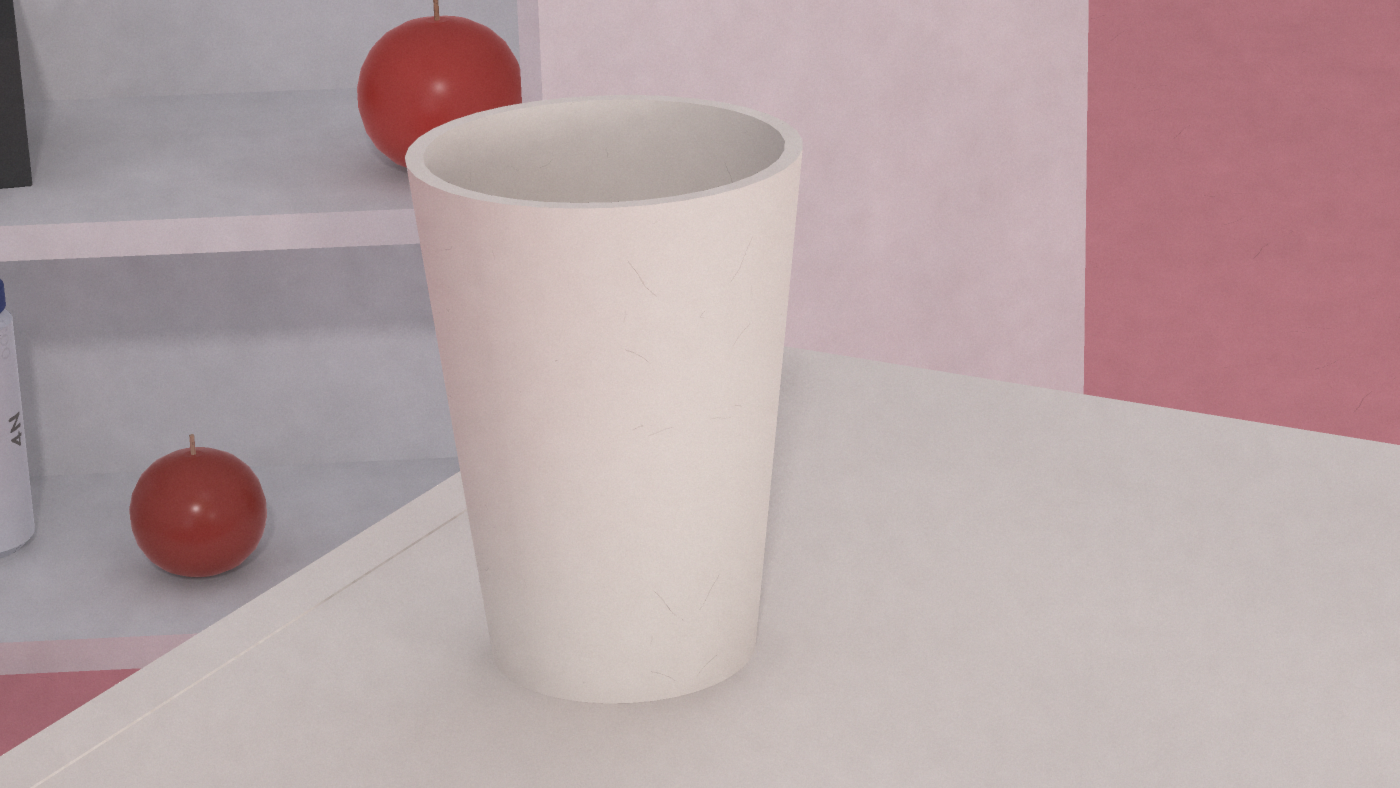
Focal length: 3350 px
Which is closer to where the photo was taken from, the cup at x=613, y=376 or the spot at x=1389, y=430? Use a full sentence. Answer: Of the two, the cup at x=613, y=376 and the spot at x=1389, y=430, the one nearest the camera is the cup at x=613, y=376.
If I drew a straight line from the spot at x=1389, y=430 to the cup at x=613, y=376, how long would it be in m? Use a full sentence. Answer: Measured in 3D, the distance from the spot at x=1389, y=430 to the cup at x=613, y=376 is 1.394 m.
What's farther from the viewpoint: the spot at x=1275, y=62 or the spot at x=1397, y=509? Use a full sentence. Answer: Of the spot at x=1275, y=62 and the spot at x=1397, y=509, the one farther from the camera is the spot at x=1275, y=62.
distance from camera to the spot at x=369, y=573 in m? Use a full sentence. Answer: The estimated depth of the spot at x=369, y=573 from the camera is 0.628 m.
